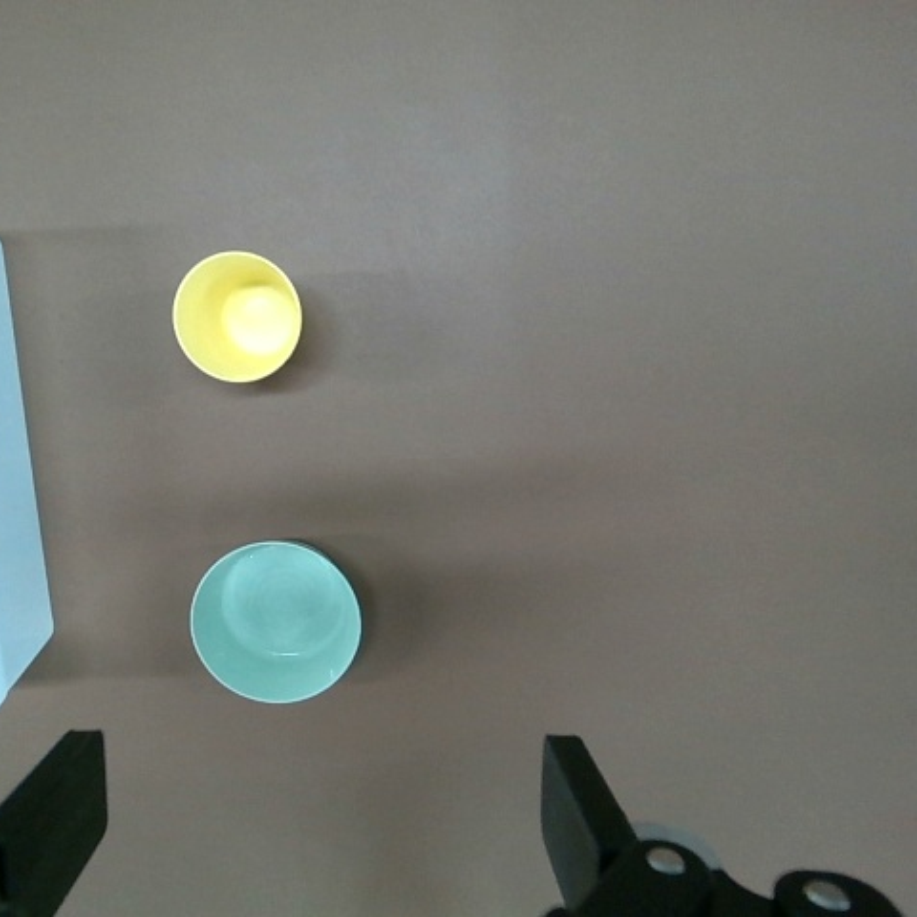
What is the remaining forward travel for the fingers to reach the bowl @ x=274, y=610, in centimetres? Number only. 40.1
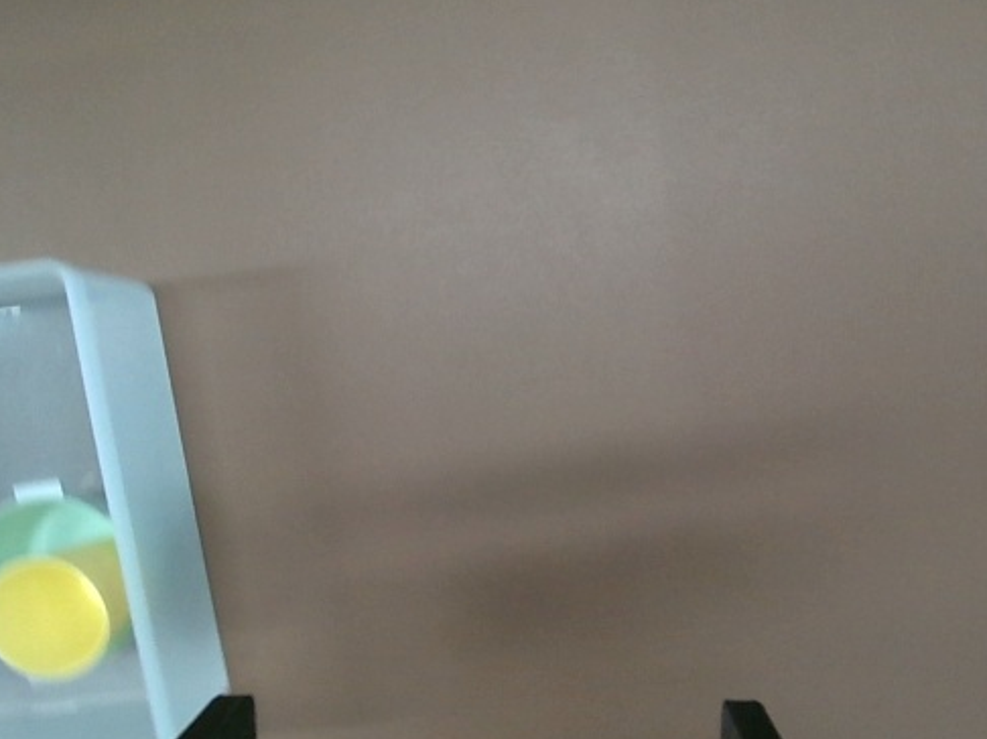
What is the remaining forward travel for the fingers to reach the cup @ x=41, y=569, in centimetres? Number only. 31.6
